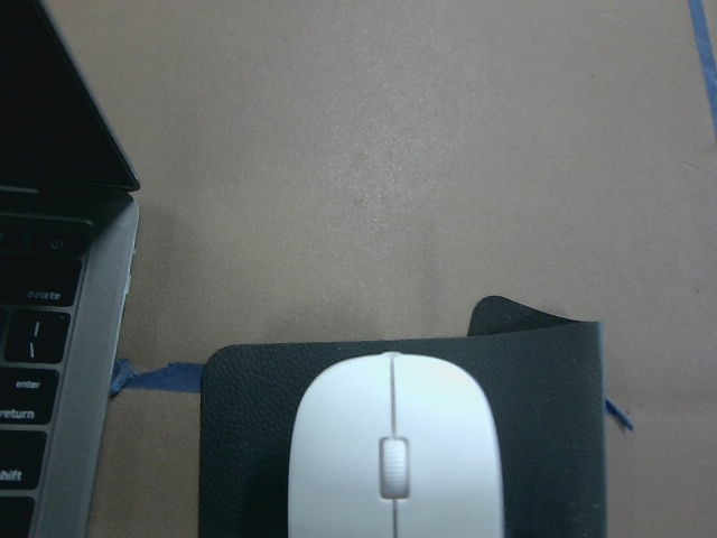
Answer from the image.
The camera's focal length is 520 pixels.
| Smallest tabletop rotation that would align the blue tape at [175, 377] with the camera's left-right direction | 0 deg |
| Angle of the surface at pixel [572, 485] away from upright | 79 deg |
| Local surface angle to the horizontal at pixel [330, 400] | 13 deg |
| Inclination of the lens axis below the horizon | 68 deg |
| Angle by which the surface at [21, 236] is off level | 2 deg |
